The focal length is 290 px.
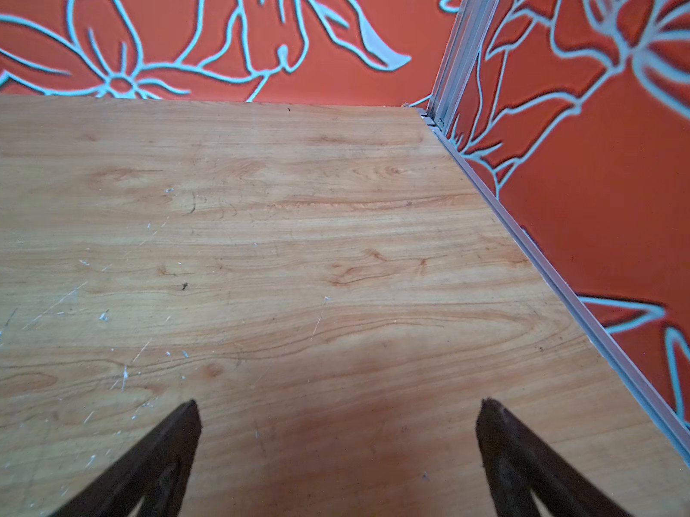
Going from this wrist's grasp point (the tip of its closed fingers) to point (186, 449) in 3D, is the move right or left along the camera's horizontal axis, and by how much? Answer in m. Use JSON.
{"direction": "left", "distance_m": 0.045}

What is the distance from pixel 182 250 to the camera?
21.7 centimetres

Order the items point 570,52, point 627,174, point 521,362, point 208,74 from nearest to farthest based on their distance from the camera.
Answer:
point 521,362 → point 627,174 → point 570,52 → point 208,74

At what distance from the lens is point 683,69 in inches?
8.61

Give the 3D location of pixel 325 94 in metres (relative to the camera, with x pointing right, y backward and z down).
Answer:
(-0.030, -0.430, -0.232)

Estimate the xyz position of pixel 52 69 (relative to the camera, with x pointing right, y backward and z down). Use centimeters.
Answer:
(-35.6, -33.8, -21.6)

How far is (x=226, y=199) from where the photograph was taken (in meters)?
0.258

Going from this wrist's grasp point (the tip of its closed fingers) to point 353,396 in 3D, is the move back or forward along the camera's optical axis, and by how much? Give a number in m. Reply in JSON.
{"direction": "forward", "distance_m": 0.075}

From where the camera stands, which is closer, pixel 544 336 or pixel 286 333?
pixel 286 333

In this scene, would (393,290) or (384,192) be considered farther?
(384,192)

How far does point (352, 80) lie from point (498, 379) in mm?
408

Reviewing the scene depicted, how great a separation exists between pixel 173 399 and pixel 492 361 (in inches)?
7.67

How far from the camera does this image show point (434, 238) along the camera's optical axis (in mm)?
264

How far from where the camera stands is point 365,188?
0.295 meters

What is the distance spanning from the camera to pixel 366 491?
0.144 metres

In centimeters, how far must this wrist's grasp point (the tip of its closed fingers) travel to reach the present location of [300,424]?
7.5

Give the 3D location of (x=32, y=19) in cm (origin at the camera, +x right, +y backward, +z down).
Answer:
(-34.6, -30.5, -24.8)

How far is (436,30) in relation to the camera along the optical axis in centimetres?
40.7

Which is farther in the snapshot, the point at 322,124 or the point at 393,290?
the point at 322,124

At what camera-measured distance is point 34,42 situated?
318 millimetres

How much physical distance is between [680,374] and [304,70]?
494mm

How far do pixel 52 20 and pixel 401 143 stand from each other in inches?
16.41

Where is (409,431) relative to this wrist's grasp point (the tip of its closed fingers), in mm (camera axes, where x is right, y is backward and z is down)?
(39, -68, 41)

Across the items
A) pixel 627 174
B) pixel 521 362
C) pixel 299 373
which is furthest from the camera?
pixel 627 174

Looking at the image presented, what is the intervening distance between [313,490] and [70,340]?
0.158 metres

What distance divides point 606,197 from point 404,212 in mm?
188

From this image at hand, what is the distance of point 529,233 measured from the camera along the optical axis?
357mm
